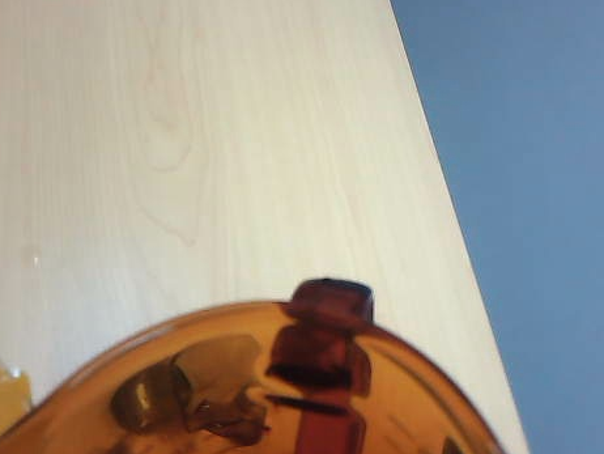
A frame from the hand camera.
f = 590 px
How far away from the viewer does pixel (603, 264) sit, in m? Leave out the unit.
1.44

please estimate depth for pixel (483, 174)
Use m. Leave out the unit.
1.80

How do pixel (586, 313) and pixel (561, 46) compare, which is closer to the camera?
pixel (586, 313)

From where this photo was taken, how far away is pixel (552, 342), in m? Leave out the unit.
1.51

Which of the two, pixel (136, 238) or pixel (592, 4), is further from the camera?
pixel (592, 4)

